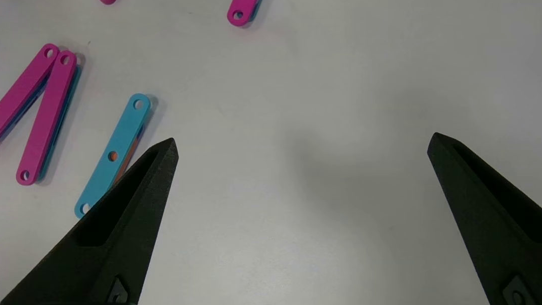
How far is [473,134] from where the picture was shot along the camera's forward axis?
9.76 inches

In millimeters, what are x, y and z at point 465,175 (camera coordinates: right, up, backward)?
(58, -7, -96)

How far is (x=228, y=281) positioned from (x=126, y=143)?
0.14 metres

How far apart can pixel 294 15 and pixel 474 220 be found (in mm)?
245

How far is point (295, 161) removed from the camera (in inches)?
10.53

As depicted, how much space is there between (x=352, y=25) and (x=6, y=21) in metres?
0.35

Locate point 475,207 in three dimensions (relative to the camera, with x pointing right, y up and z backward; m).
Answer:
(0.058, -0.016, -0.090)

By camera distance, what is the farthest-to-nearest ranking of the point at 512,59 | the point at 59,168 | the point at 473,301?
the point at 59,168 → the point at 512,59 → the point at 473,301

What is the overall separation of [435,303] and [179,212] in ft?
0.69

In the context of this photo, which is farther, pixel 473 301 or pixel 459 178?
pixel 473 301

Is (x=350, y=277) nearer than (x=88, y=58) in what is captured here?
Yes

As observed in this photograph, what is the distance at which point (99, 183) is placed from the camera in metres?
0.28

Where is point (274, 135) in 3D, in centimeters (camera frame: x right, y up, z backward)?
(0.3, 1.4, -27.4)

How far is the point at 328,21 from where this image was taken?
11.14 inches

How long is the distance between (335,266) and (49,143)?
0.28m

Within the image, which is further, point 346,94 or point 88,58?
point 88,58

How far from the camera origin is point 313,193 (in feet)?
0.85

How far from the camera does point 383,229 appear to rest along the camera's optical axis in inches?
9.70

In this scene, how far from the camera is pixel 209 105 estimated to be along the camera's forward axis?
0.947 ft

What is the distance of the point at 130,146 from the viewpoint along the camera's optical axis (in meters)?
0.29

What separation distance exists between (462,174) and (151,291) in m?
0.26

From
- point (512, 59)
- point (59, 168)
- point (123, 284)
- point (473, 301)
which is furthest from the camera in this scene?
point (59, 168)

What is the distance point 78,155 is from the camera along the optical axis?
30.4cm
